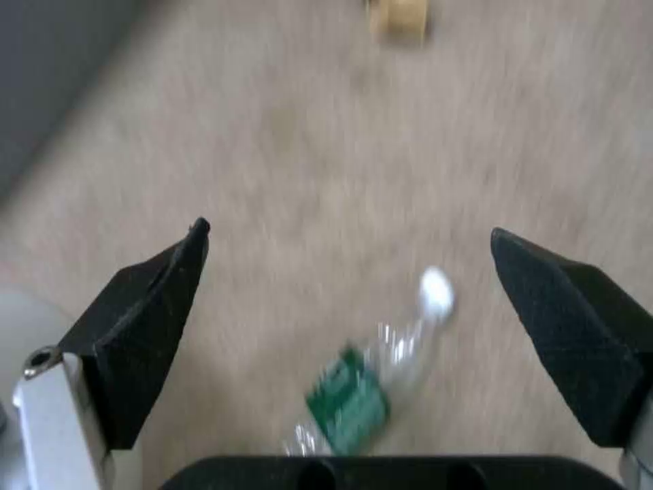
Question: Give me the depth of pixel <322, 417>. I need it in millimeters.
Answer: about 251 mm

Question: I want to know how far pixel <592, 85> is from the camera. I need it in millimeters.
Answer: about 302 mm

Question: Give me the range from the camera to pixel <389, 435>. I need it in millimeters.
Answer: about 241 mm

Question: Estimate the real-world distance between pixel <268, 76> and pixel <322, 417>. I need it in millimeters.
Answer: about 292 mm

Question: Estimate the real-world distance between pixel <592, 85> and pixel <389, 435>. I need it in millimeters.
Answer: about 300 mm

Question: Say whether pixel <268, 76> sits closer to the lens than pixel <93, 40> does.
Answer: yes

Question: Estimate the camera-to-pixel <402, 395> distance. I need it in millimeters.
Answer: about 248 mm

